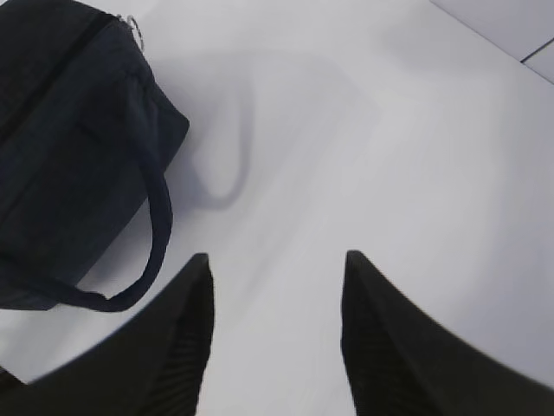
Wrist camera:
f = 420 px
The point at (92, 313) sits 16.6 inches from the camera.
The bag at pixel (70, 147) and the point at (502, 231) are 16.7 inches apart.
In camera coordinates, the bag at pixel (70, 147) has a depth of 11.2 inches.
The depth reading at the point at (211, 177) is 17.7 inches.
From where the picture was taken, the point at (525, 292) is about 17.8 inches away.
